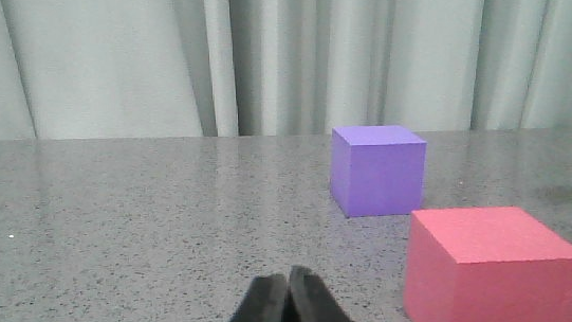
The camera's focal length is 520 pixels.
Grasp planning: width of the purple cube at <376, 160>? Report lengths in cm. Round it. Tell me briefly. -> Probably around 8 centimeters.
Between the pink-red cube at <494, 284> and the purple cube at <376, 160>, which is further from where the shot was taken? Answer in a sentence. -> The purple cube lies farther out.
